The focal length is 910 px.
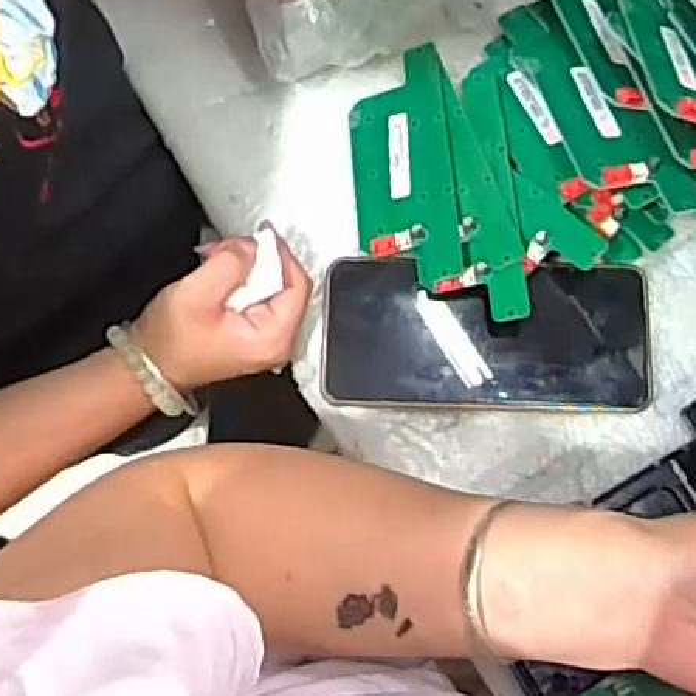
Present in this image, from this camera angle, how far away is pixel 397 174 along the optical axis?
0.475 meters

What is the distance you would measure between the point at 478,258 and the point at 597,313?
0.069 meters

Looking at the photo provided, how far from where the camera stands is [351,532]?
0.345 m

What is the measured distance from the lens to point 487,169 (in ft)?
1.519

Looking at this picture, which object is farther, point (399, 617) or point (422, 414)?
point (422, 414)

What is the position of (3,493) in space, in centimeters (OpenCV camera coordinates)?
(-14.8, 6.3, 40.8)

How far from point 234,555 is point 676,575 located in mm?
159

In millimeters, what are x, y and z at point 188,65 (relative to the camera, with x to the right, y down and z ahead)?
(-89, -158, 514)

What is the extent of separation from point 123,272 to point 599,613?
28.5 cm

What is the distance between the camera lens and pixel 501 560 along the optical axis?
323 millimetres

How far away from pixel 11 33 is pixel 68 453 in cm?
18.7

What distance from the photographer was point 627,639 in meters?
0.306

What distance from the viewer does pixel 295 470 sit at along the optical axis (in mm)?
363

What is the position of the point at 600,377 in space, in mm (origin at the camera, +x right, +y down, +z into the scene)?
(127, 15, 448)

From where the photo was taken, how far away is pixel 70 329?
0.435 m

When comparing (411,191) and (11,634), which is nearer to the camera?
(11,634)

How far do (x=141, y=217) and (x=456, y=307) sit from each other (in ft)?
0.553

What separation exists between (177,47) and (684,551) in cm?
38.3

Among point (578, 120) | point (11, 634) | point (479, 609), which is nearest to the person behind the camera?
point (11, 634)

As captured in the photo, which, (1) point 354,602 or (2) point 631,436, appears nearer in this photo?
(1) point 354,602

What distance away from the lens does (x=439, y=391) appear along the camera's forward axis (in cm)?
46.1

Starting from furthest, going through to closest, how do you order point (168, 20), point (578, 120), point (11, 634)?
point (168, 20) → point (578, 120) → point (11, 634)

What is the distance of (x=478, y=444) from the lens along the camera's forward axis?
460mm
